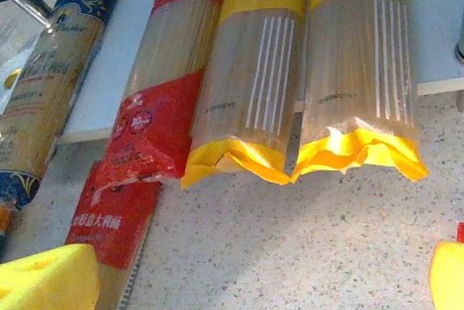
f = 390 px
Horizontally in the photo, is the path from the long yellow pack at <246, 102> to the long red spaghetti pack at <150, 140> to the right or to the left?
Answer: Left
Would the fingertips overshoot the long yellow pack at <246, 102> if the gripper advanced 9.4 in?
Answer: Yep
